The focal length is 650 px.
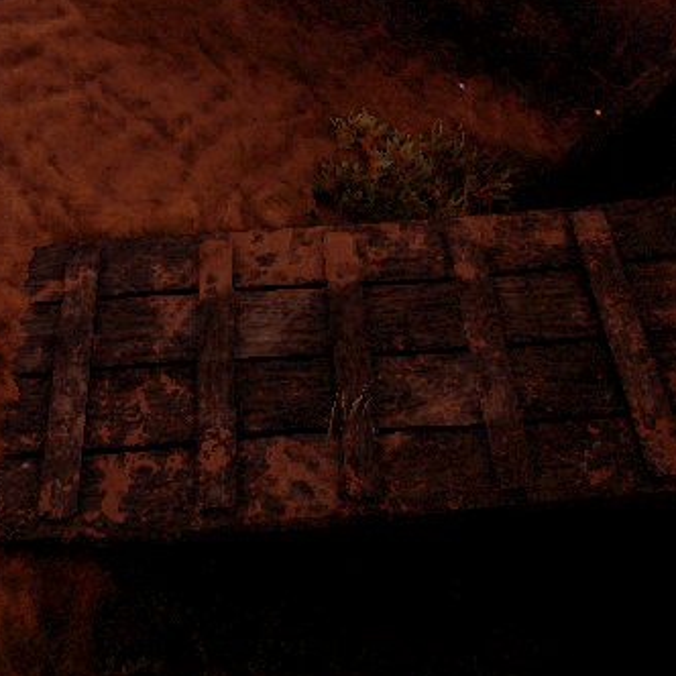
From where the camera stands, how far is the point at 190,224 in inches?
105

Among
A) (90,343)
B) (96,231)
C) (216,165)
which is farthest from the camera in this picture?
(216,165)

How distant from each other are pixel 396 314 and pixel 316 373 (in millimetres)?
341

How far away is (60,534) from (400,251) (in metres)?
1.44

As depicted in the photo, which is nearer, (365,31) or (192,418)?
(192,418)

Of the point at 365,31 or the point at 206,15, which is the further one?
the point at 365,31

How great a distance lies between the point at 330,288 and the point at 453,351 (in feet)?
1.51

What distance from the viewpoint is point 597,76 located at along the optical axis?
4760 millimetres

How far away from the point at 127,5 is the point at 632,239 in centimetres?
252

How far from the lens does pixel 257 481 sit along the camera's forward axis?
6.26 feet

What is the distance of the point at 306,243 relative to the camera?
2346 mm

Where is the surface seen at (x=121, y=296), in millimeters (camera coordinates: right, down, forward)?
(-760, -141, 2237)

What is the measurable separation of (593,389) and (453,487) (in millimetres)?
550

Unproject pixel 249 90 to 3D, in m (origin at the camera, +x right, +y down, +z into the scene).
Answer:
(-0.44, -1.20, 3.25)

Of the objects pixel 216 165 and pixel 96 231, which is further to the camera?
pixel 216 165

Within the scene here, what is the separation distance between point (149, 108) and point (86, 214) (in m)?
0.69

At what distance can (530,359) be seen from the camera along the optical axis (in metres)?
2.12

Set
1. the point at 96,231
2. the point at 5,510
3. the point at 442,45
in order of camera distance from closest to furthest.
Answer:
the point at 5,510 → the point at 96,231 → the point at 442,45

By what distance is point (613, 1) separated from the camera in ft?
18.2

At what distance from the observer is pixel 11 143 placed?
2.52 m

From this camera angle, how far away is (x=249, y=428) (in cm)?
199

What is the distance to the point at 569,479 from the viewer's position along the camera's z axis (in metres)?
1.93

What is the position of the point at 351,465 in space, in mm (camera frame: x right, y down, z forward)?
(35, 382, 1921)
